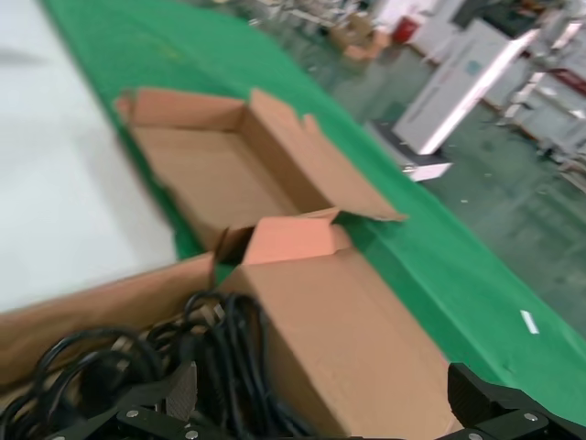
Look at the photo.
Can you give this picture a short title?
Open cardboard boxes and black cables
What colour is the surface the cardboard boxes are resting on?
Mostly green
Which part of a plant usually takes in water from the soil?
The roots
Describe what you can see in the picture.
I see two open cardboard boxes on a green surface, one holding a tangle of black cables and the other looking empty, with a blurry room and floor behind them.
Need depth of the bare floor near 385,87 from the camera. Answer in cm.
437.2 cm
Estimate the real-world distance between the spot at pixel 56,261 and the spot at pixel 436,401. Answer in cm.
40.1 cm
